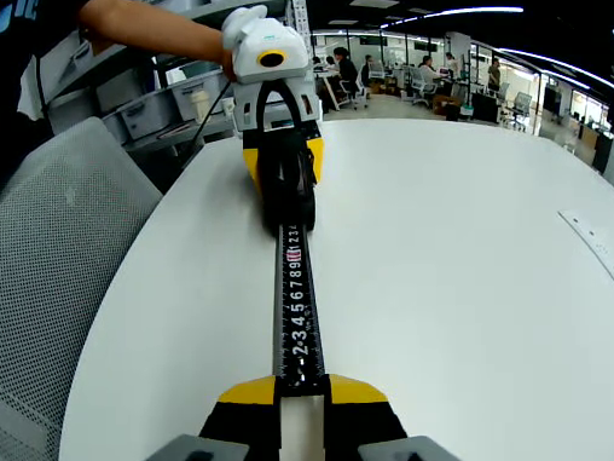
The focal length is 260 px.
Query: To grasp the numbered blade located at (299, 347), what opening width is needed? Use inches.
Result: 0.9in wide.
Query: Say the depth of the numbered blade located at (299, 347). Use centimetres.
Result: That's 13.7cm.
